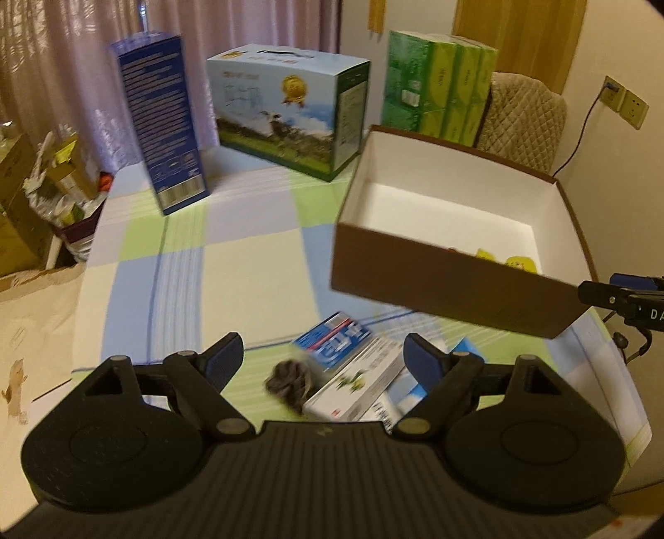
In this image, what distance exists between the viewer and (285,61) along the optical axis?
0.421m

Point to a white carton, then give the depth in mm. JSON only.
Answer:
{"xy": [357, 386], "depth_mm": 264}

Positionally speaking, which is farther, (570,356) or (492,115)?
(492,115)

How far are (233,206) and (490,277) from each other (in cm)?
39.3

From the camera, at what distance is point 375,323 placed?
0.371 metres

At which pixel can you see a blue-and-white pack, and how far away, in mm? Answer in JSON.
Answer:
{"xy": [332, 340], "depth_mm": 307}

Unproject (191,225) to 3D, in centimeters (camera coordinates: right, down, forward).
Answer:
(-21.1, -5.9, 45.7)

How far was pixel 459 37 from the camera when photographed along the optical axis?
1.590ft

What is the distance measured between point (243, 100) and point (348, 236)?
361 mm

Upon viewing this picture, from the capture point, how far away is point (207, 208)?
0.482 m

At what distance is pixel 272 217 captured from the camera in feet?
1.562

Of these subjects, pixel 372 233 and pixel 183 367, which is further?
pixel 372 233

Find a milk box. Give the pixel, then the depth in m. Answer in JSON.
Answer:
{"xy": [291, 108], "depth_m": 0.456}

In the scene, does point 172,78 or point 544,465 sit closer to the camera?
point 544,465

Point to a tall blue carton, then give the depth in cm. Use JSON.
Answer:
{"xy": [160, 125], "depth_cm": 35.9}

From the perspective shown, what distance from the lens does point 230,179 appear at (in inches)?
21.02

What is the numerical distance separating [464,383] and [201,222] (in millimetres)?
462

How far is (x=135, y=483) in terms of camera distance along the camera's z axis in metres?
0.037

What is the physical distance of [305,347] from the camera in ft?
0.967

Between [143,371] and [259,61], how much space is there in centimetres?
50.3

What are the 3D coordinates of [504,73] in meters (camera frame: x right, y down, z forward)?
(0.454, -0.479, 0.574)
